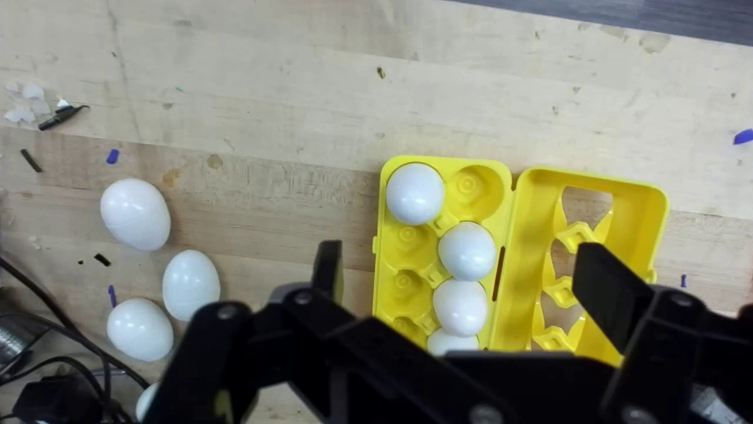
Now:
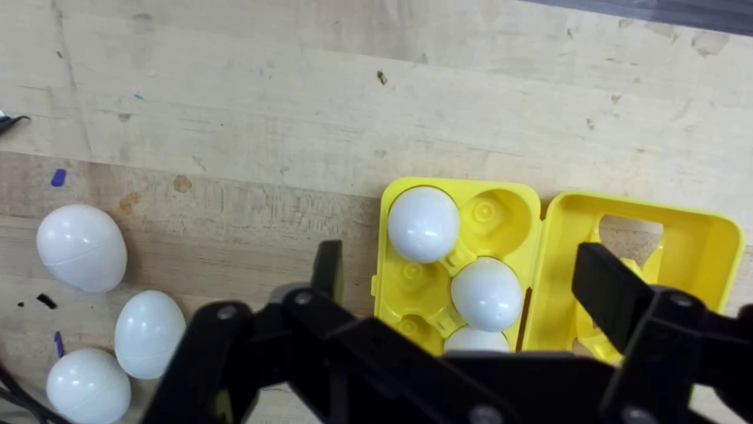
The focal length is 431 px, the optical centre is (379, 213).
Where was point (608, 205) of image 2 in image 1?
[569, 179]
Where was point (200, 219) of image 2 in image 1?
[229, 191]
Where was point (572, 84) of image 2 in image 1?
[540, 77]
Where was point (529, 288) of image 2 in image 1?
[503, 247]
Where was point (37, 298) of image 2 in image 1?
[94, 257]
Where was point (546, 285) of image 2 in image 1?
[518, 246]
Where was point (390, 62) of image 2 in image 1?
[388, 60]
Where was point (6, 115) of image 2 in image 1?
[69, 105]
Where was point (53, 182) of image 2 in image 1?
[108, 160]
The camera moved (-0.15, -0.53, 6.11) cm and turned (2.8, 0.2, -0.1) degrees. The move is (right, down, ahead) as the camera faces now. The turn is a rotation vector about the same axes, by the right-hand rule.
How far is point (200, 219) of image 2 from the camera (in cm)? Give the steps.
Match in image 1: (229, 191)
Lens distortion: small
Without the rotation = (229, 191) rotated by (-2.8, -0.2, 0.1) degrees = (228, 212)
Disparity in x = 228 − 200 = 28 px
Pixels from centre = 228 − 379 = -151 px
Depth = (focal length × move right − pixels from centre × move ahead) ÷ disparity = (431 × (-0.15) − (-151) × 6.11) ÷ 28 = (-64.65 − (-922.61)) ÷ 28 = 857.96 ÷ 28 = 30.6 cm
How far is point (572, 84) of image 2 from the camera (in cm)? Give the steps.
Match in image 1: (540, 77)
Lens distortion: small
Without the rotation = (540, 77) rotated by (-2.8, -0.2, 0.1) degrees = (536, 100)
Disparity in x = 536 − 572 = -36 px
Pixels from centre = 536 − 379 = 157 px
Depth = (focal length × move right − pixels from centre × move ahead) ÷ disparity = (431 × (-0.15) − 157 × 6.11) ÷ (-36) = (-64.65 − 959.27) ÷ (-36) = -1023.92 ÷ (-36) = 28.4 cm
